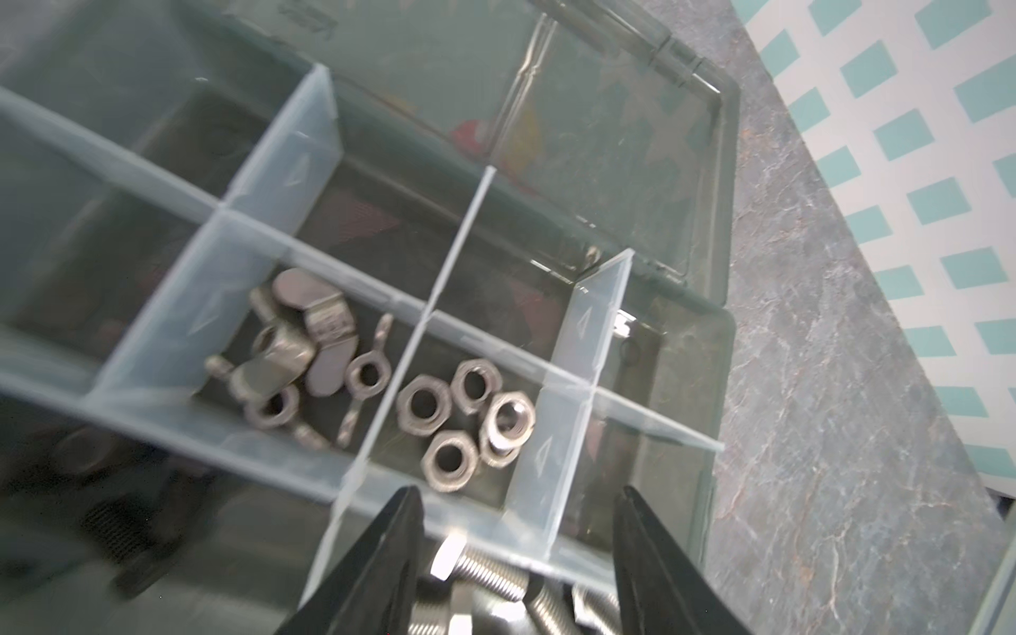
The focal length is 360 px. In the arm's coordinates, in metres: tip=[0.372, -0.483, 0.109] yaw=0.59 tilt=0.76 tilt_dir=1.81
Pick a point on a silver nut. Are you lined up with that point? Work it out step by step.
Silver nut: pixel (421, 424)
Spot straight below the gripper: (458, 463)
Offset right in the image ≈ -0.019 m
Offset up in the image ≈ 0.017 m
Image right, in the arm's axes = (cos(yaw), sin(yaw)) = (cos(0.59), sin(0.59)) = (0.831, 0.556)
Image up, in the arm's axes = (-sin(yaw), cos(yaw)) = (-0.556, 0.831)
Move = offset right × image right + offset up × image up = -0.019 × (0.831, 0.556) + 0.017 × (-0.556, 0.831) = (-0.025, 0.004) m
New position = tip + move = (0.372, -0.483) + (-0.025, 0.004) = (0.347, -0.479) m
Distance to move = √((-0.025)² + 0.004²) = 0.025 m
Lined up (within 0.02 m)? 0.025 ≥ 0.02, so no
